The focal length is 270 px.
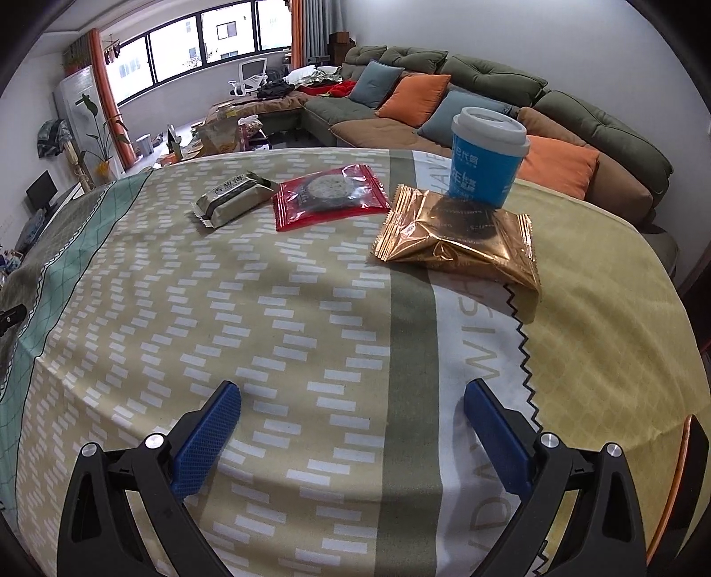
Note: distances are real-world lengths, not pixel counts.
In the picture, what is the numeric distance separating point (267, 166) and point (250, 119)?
4.093 feet

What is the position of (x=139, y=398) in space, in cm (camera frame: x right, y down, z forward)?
(-10.5, 4.6, 9.9)

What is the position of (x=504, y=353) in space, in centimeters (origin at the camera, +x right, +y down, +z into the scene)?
(7.4, 2.3, 11.6)

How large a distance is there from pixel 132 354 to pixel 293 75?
2.917 m

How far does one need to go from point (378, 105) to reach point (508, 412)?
1927 millimetres

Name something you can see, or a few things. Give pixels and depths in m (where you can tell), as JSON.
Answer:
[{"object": "flat red wrapper", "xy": [331, 198], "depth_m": 0.177}, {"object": "green sofa", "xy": [489, 84]}, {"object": "patchwork tablecloth", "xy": [311, 337], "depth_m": 0.122}, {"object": "gold foil snack bag", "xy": [458, 240], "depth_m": 0.140}, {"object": "grey-green snack packet", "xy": [233, 200], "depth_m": 0.170}, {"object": "blue paper cup", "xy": [485, 160], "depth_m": 0.146}]

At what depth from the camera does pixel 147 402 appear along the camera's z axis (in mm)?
99

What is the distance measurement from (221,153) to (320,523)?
3.581 feet

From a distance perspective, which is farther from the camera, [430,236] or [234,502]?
[430,236]

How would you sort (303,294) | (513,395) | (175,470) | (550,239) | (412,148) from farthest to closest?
(412,148) → (550,239) → (303,294) → (513,395) → (175,470)

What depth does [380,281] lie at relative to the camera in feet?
0.450

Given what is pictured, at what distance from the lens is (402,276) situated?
0.140m

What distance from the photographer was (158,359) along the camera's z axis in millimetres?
113

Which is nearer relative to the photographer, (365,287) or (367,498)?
(367,498)

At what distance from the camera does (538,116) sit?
2.305 ft

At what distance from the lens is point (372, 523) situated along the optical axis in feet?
0.255

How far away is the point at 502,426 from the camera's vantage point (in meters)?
0.073

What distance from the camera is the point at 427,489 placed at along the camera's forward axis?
83 mm
